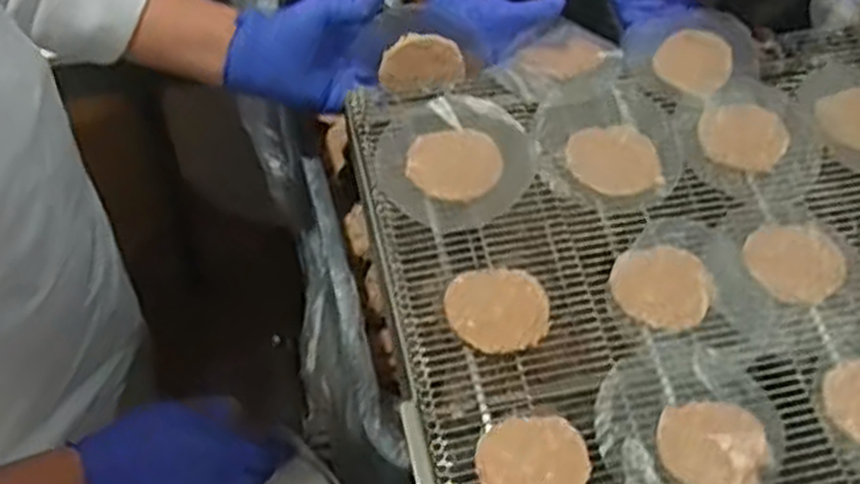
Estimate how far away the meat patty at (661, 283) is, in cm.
63.6
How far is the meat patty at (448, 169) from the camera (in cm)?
67.3
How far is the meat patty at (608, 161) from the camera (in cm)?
68.7
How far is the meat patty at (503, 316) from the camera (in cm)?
61.9
